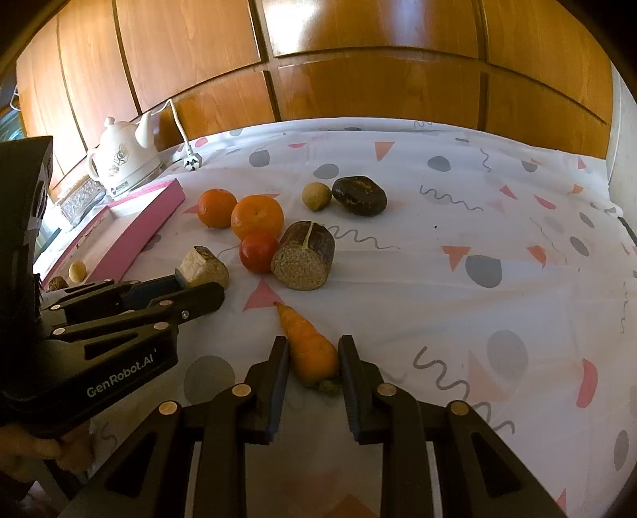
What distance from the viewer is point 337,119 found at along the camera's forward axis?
1.199 feet

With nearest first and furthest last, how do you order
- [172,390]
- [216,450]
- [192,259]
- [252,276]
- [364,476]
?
[216,450], [364,476], [172,390], [192,259], [252,276]

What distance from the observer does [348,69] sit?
11.89 inches

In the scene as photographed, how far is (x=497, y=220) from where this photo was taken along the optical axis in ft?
0.57

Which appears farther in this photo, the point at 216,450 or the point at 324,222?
the point at 324,222

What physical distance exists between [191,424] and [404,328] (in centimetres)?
11.0

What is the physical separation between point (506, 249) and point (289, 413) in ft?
0.63

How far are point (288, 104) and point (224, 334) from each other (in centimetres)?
43.2

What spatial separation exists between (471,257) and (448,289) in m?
0.04

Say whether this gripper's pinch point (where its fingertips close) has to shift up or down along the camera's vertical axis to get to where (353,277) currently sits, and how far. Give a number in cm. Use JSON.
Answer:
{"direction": "up", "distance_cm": 3.7}

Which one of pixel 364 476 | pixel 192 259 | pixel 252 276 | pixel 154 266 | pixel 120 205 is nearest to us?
pixel 364 476

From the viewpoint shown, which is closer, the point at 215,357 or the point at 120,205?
the point at 215,357

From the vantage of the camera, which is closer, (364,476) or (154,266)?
(364,476)

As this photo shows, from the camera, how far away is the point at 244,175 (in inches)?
11.32

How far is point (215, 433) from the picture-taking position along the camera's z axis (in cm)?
5.5

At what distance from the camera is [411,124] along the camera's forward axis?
0.33 metres

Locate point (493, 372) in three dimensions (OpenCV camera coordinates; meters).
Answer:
(0.093, 0.049, 0.095)

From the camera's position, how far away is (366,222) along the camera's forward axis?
19.3 cm

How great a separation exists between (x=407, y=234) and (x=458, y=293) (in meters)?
0.06

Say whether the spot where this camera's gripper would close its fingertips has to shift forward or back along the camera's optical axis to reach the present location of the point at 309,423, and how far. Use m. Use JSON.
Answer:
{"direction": "back", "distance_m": 0.033}

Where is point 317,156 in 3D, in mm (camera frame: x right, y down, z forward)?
(6, -151, 279)

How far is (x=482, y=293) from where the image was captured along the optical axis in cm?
12.9

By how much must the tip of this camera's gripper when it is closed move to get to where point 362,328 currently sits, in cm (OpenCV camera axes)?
(2.5, -0.9, -0.2)

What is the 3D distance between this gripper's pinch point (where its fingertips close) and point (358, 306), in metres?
0.03

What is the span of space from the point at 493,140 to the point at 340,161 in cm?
29.5

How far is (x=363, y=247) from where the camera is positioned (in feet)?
0.57

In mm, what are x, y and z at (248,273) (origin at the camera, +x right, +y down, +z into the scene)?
(-46, -3, 168)
